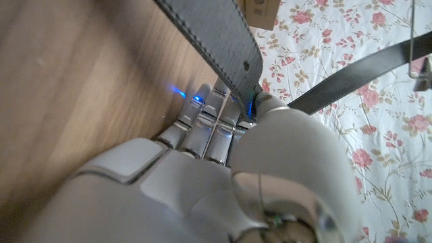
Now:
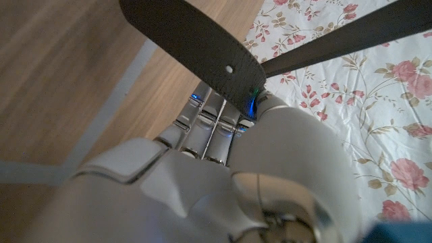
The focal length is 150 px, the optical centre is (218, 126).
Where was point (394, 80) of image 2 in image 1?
[355, 94]
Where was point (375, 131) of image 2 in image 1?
[343, 133]
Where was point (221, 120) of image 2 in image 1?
moved
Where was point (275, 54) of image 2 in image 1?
[273, 74]
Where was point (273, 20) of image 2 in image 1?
[268, 42]
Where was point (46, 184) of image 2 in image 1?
hidden
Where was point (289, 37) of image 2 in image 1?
[282, 59]
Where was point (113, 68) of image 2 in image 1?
hidden
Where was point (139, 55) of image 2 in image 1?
hidden
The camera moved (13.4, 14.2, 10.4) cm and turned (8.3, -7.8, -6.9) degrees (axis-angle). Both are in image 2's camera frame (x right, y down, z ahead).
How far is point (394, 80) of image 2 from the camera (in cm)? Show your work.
In image 1: (355, 94)
Lens distortion: small
With the camera's turn undone = (355, 94) rotated by (-8.3, 7.8, 6.9) degrees = (398, 133)
Shift in y = 133 - 80 = 53 px
Pixels from centre = 133 - 126 = 7 px
Depth = (focal length × move down - pixels from centre × move ahead) / shift = (150 × 14.2 - 7 × 10.4) / 53 = (2130 - 72.8) / 53 = 2057.2 / 53 = 38.8 cm
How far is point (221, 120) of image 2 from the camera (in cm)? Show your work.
In image 1: it moved, so can't triangulate
Estimated depth ≈ 11.5 cm
